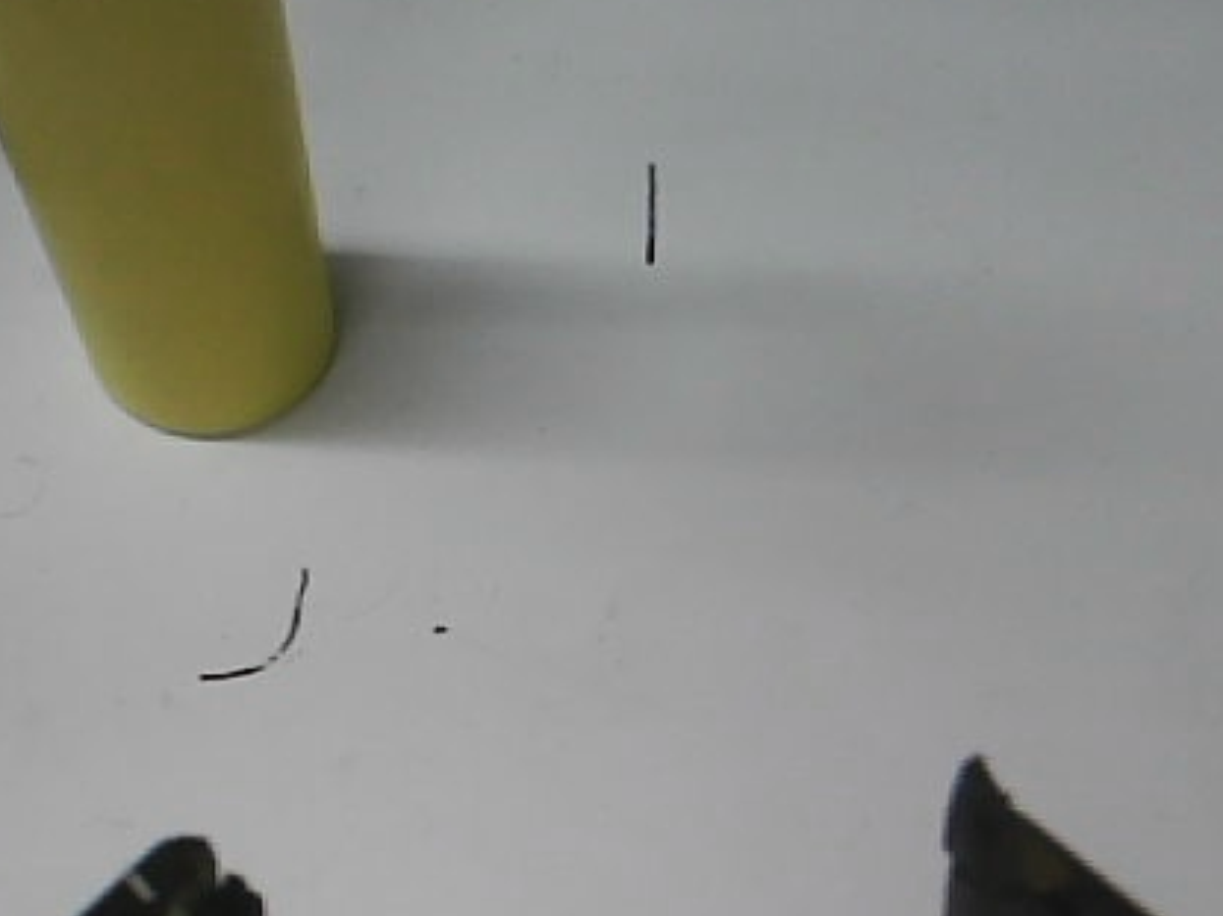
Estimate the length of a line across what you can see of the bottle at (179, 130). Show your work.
True size ≈ 5.9 cm
Edge pixels: (7, 158), (298, 111)
Apparent size = √((298 - 7)² + (158 - 111)²) = 295 px
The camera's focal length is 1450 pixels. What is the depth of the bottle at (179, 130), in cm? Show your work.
Depth = focal length × true size / apparent size = 1450 × 5.9 / 295 = 29.0 cm
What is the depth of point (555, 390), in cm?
38.5
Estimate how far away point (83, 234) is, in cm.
30.6
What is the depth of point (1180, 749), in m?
0.339
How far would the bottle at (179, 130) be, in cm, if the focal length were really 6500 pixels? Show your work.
Depth = focal length × true size / apparent size = 6500 × 5.9 / 295 = 130.0 cm
